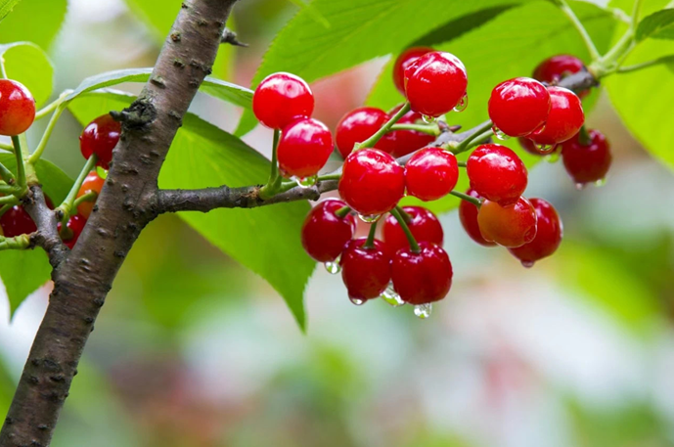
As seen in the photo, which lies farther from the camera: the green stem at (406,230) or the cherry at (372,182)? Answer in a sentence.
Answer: It's the green stem.
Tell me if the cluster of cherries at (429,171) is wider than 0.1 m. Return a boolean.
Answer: false
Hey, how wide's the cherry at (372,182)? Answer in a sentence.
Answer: I'd say 0.014 m.
